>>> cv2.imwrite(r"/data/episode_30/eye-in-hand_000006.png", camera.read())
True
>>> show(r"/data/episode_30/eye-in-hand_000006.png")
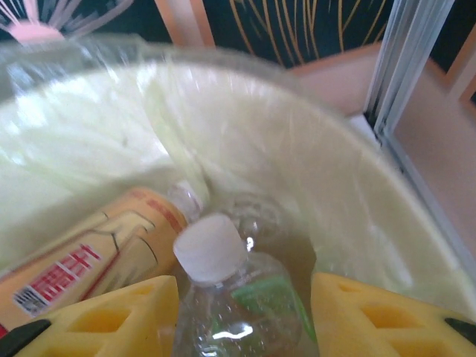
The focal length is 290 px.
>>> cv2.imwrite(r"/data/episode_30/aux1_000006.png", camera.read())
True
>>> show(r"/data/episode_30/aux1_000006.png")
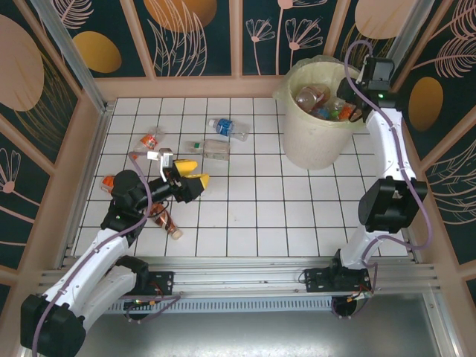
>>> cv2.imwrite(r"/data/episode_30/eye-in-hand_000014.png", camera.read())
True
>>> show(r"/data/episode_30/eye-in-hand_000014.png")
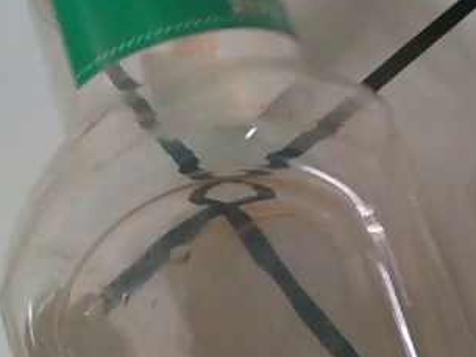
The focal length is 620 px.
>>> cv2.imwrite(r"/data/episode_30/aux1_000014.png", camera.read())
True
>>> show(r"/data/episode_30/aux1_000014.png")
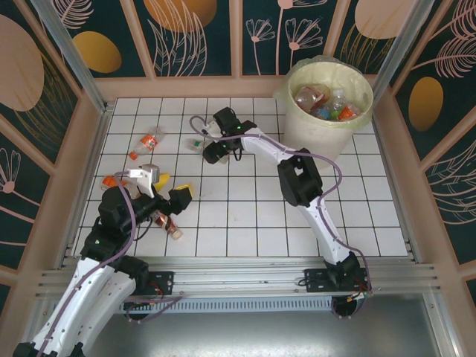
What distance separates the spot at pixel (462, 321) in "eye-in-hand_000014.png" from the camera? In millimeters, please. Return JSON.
{"answer_mm": 115}
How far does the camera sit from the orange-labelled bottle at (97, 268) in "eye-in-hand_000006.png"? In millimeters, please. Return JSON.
{"answer_mm": 145}
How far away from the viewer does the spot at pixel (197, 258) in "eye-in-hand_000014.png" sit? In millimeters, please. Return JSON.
{"answer_mm": 123}
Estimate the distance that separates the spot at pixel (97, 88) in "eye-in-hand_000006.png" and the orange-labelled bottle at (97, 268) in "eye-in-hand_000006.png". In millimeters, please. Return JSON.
{"answer_mm": 92}
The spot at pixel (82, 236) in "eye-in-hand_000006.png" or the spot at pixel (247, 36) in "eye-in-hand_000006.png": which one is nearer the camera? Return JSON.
{"answer": "spot at pixel (82, 236) in \"eye-in-hand_000006.png\""}
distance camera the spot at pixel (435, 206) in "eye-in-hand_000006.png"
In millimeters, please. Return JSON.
{"answer_mm": 381}
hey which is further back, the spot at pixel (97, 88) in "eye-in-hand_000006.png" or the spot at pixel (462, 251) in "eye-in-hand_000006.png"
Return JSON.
{"answer": "spot at pixel (462, 251) in \"eye-in-hand_000006.png\""}
